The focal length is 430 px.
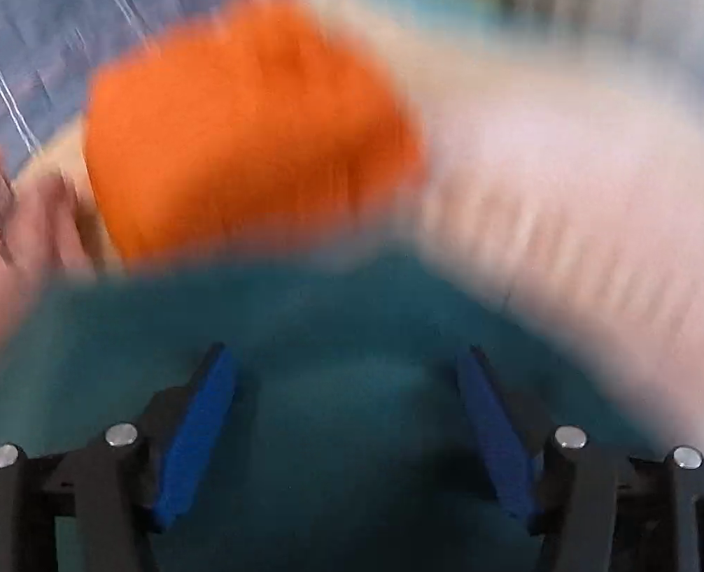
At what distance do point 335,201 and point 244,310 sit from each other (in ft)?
0.472

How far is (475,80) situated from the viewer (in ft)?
1.586

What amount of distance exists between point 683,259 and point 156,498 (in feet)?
1.134

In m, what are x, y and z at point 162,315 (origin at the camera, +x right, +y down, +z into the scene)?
(-0.069, 0.012, 0.146)

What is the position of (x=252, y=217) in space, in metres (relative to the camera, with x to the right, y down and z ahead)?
(-0.059, -0.040, 0.250)

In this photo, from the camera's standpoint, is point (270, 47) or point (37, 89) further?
point (37, 89)

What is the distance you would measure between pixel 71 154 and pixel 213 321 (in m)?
0.459

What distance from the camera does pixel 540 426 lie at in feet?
0.271

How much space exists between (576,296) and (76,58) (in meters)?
0.886

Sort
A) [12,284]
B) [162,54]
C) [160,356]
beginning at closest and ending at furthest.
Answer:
[160,356], [12,284], [162,54]

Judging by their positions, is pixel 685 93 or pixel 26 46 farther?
pixel 685 93

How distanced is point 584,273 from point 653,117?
0.258 meters

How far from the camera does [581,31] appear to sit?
2.600 feet

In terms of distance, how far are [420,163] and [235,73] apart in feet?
0.500

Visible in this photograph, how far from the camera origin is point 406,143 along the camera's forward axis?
28.3 cm

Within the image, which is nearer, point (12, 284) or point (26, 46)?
point (12, 284)

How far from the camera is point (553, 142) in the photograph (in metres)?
0.341

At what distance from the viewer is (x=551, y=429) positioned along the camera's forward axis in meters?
0.081

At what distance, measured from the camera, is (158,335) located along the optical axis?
0.140 m

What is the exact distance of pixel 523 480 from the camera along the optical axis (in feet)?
0.239

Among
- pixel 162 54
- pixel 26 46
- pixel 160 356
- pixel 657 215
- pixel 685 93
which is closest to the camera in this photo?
pixel 160 356

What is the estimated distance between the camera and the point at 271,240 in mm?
265

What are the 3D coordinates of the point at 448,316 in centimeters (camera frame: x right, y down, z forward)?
(3.6, 1.2, 15.7)
